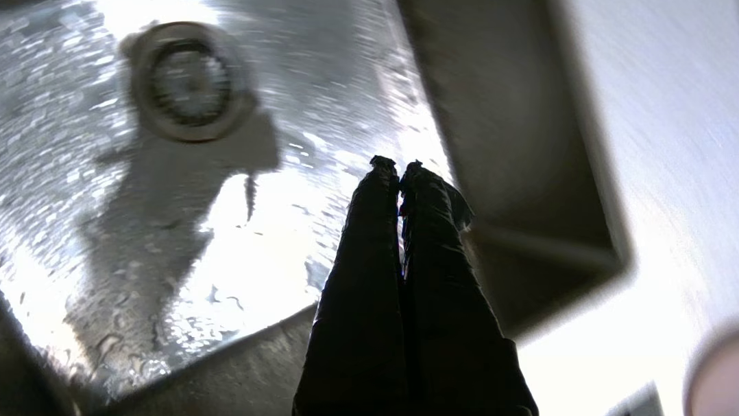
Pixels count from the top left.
> How much distance separates the camera from the surface at 716,121 in mm? Just the number.
397
> How far does the camera sit from the surface at 584,157 in mm? Just the number.
350
> is the surface at 125,291 further away than 700 millimeters from cam
Reply YES or NO.
NO
> Camera distance of the surface at 703,412 in mm? Just the number.
424
